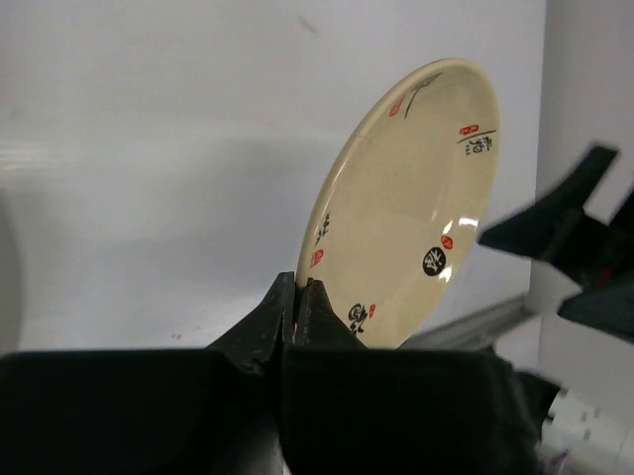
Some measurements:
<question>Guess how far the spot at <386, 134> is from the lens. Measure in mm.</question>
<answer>Approximately 171mm</answer>
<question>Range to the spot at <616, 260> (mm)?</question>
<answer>Approximately 276mm</answer>
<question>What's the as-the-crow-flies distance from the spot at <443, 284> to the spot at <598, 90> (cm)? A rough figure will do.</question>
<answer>Approximately 71cm</answer>
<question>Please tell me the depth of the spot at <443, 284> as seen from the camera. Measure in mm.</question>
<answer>Approximately 239mm</answer>
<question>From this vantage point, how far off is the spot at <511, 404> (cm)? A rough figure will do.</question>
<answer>Approximately 3cm</answer>
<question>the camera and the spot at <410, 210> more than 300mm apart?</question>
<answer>Nope</answer>
